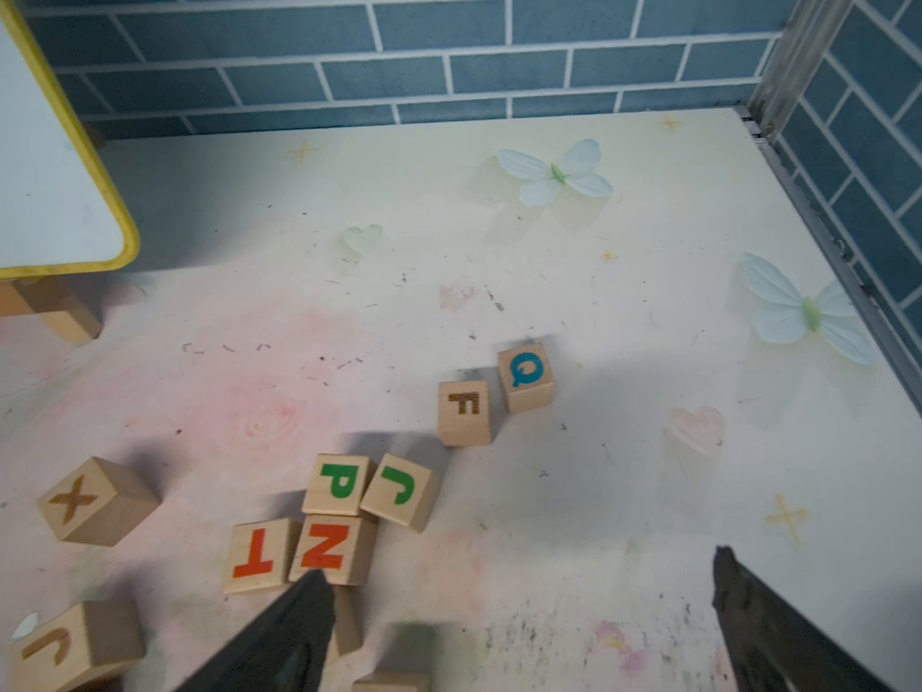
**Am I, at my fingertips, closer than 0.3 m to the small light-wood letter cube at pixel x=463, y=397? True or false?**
true

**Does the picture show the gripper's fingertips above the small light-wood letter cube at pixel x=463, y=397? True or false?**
False.

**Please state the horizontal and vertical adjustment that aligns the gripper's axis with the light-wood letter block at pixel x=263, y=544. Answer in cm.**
Go 12.6 cm to the left and 7.8 cm down.

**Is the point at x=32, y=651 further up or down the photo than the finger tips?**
In the photo, the point at x=32, y=651 appears further down.

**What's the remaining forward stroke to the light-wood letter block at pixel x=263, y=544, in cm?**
I'd say 7.2 cm.

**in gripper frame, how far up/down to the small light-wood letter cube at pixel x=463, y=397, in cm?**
You'd move 3.7 cm down.

